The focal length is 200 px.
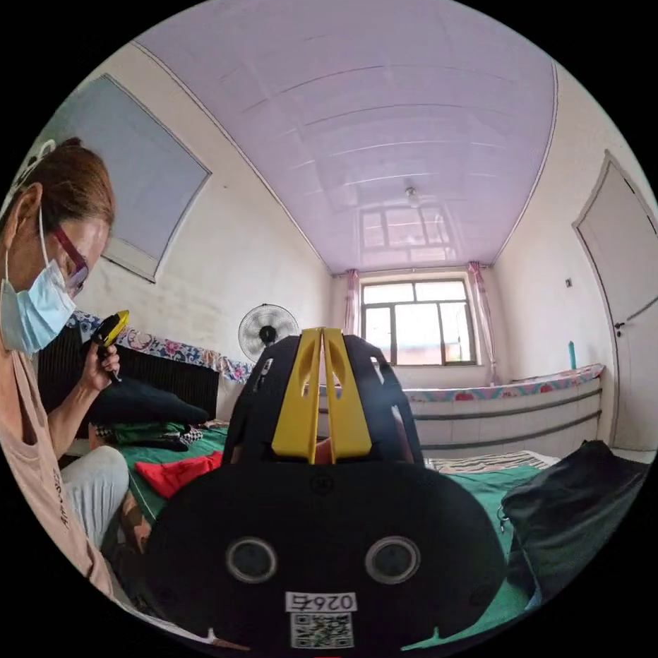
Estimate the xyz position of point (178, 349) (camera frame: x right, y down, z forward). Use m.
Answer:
(-1.259, 0.162, 1.377)

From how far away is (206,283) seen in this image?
1.84 meters

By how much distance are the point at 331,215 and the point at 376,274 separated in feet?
6.82

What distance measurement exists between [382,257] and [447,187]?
7.252 ft

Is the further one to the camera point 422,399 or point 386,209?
point 386,209

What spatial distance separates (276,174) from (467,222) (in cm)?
347.7

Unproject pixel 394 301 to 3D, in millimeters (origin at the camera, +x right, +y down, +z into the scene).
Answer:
(1594, -688, 4683)

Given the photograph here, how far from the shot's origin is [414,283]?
461.8 cm

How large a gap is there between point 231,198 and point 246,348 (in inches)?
77.76

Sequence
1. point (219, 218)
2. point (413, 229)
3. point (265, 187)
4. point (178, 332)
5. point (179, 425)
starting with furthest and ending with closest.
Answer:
point (413, 229) → point (265, 187) → point (219, 218) → point (178, 332) → point (179, 425)

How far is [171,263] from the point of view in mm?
1458

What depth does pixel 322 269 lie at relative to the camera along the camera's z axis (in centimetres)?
466.3

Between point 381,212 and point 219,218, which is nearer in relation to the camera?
point 219,218

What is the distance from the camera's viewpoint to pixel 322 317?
14.720 ft

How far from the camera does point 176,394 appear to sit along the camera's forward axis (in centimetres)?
129.6

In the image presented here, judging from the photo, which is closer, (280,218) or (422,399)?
(422,399)

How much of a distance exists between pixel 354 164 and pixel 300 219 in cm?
152.5

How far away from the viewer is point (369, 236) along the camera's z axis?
3.78 m

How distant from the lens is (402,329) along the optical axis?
4.41 meters

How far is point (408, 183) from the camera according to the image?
246.6 centimetres

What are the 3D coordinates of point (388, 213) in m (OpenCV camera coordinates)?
(1.072, -2.083, 3.156)

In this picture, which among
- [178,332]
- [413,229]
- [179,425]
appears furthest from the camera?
[413,229]

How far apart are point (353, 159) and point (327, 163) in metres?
0.37
